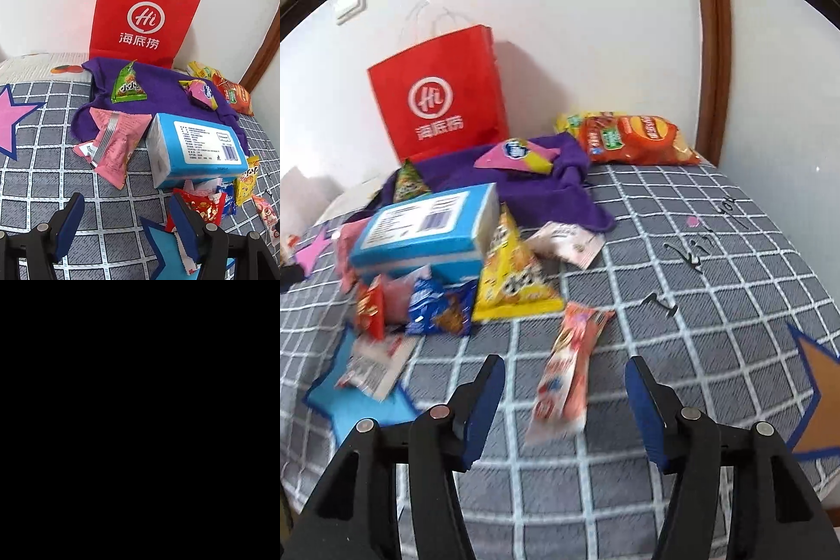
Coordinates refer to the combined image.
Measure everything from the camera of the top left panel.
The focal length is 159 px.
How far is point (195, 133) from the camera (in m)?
0.201
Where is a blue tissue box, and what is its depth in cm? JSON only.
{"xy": [197, 146], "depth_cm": 19.0}
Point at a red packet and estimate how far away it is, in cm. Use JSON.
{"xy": [205, 208], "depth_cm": 16.3}
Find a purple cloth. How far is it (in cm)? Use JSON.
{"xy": [160, 96], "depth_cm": 32.7}
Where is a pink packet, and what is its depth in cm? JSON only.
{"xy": [114, 143], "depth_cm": 18.1}
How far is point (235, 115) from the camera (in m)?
0.317
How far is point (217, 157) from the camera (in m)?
0.190
